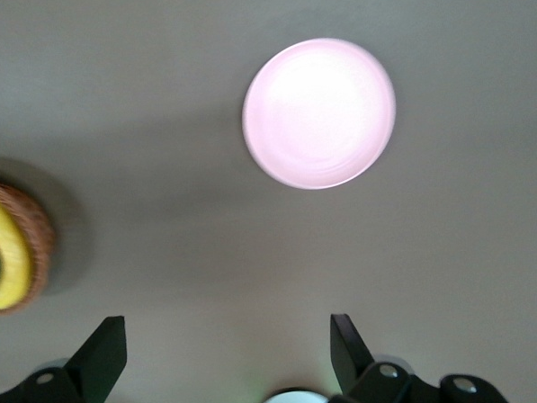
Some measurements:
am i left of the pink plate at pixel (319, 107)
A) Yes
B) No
A
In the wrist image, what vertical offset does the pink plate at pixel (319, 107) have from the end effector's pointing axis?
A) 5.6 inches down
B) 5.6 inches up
B
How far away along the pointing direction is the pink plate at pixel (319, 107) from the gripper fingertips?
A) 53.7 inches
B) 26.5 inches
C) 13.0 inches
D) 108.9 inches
C
